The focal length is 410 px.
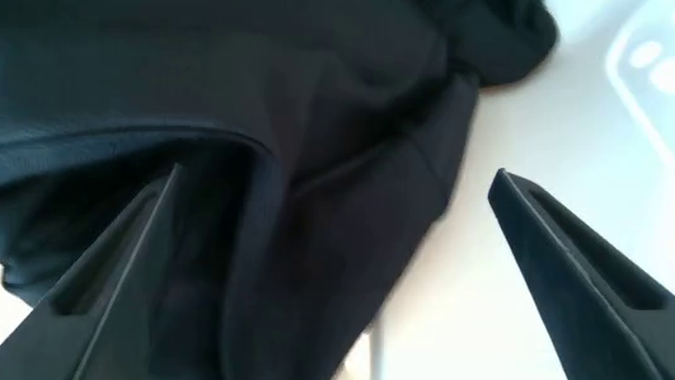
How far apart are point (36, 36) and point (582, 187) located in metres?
0.273

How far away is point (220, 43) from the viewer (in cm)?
15.5

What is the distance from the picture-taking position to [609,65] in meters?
0.310

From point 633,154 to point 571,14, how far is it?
0.445 feet

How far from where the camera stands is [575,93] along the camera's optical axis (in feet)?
1.028

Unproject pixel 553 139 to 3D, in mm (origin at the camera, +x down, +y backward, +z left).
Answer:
(-35, -291, -147)

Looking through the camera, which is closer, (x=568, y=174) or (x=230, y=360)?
(x=230, y=360)

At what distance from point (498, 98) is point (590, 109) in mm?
65

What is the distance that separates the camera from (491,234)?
248 mm

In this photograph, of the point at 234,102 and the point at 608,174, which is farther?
the point at 608,174

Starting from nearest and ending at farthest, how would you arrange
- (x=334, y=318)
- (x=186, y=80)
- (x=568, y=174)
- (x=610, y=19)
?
(x=186, y=80), (x=334, y=318), (x=568, y=174), (x=610, y=19)

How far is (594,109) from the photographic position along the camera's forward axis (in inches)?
11.57

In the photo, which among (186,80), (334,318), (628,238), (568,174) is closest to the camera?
(186,80)

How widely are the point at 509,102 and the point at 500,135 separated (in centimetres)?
4.1

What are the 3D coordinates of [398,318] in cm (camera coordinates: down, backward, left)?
(6.8, -21.8, -3.2)

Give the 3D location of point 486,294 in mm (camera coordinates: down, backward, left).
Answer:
(55, -222, -79)

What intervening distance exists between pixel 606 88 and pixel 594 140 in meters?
0.051

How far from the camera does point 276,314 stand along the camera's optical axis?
169 millimetres

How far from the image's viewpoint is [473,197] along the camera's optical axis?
270mm

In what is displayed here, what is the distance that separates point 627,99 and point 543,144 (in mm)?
58

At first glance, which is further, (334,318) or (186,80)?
(334,318)

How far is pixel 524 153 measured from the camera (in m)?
0.290

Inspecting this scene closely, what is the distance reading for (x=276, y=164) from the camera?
0.147 m
